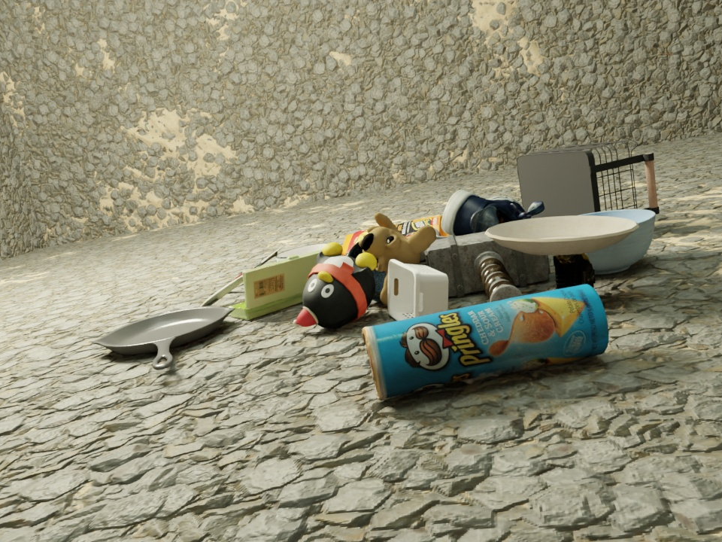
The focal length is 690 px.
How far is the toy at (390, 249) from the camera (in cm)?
101.7
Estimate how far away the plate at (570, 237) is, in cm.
88.1
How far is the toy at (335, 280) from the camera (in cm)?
96.7
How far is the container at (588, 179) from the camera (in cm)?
128.2
